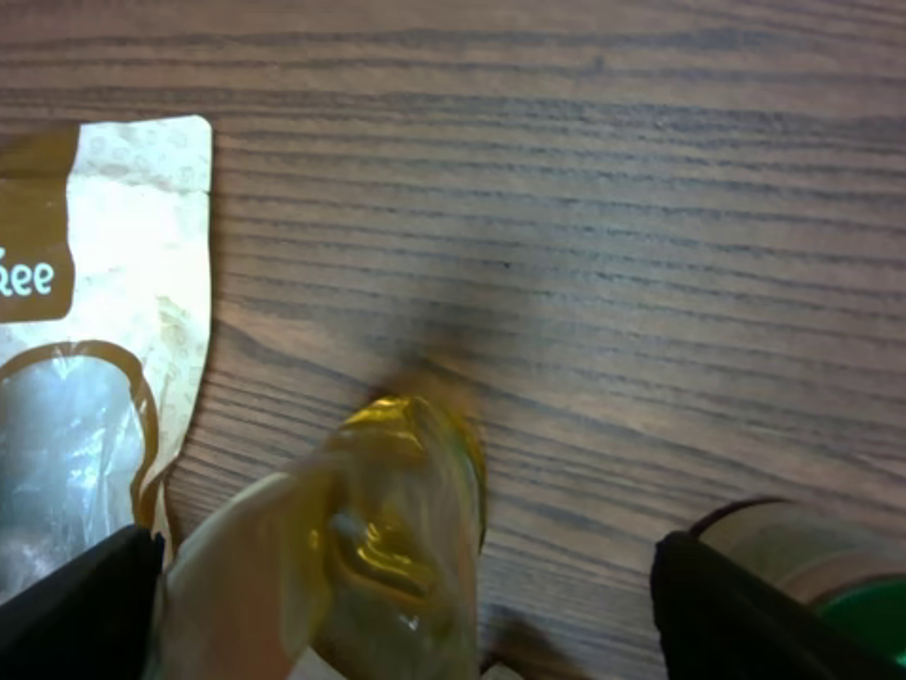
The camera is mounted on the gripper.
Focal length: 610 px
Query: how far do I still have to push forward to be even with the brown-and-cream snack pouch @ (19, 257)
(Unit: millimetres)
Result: The brown-and-cream snack pouch @ (19, 257) is 112 millimetres ahead.
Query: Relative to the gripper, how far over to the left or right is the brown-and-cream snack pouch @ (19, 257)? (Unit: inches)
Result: Should be 5.0 inches left.
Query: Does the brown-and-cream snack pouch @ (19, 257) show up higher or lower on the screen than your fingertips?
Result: The brown-and-cream snack pouch @ (19, 257) is higher in the shot.
